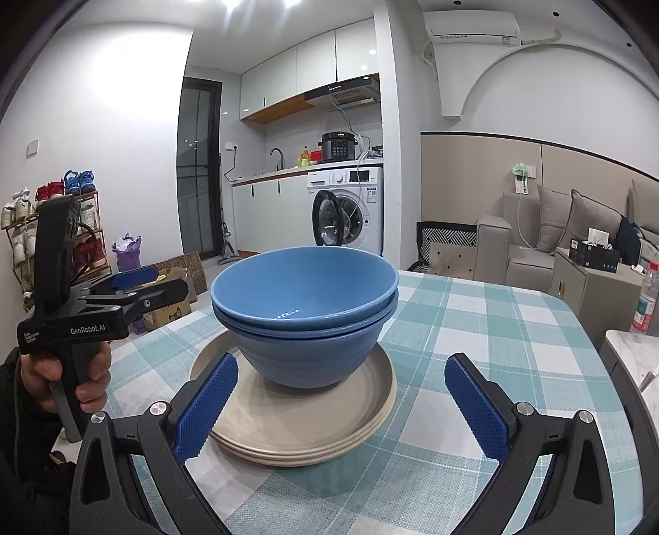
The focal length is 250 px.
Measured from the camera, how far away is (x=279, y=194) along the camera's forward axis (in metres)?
2.194

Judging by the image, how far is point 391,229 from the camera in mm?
1682

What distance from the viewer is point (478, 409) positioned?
7.3 centimetres

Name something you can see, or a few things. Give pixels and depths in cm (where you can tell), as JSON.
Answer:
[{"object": "water bottle", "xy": [646, 304]}, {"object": "checked tablecloth", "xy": [453, 321], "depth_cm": 37.9}]

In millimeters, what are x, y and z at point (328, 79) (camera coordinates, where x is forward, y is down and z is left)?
(1677, -1812, 117)

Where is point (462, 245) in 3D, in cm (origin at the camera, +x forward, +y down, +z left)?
(191.1, -32.6, -100.3)

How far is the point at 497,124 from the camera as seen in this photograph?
143.6cm

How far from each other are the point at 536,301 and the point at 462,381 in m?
0.492

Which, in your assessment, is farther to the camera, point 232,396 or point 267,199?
point 267,199

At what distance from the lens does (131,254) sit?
1.017 metres

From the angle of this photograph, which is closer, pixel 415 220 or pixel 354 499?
pixel 354 499

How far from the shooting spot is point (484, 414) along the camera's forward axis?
0.226 ft

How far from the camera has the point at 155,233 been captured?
1.411m

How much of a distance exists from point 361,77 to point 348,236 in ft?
4.522

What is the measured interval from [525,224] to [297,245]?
1919mm

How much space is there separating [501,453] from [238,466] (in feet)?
0.616

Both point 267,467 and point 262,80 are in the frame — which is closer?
point 267,467

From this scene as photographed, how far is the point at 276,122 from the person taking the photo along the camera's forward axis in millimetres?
2561
